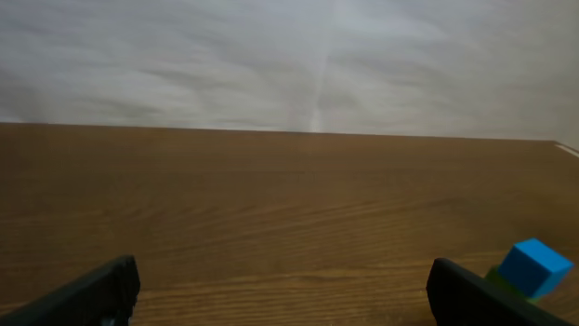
closest to lens, the pale wall @ <286, 61> or the blue top cube @ <534, 267>:
the blue top cube
which nearer the spot at <39, 56> vs the spot at <559, 168>:
the spot at <39, 56>
depth to the spot at <9, 97>:
50.1 centimeters
the spot at <180, 118> minus the spot at <158, 28> depth:
9.0 centimeters
estimated depth of the spot at <91, 133>:
53.2 centimeters
range to the spot at <282, 27>:
56.3 centimeters
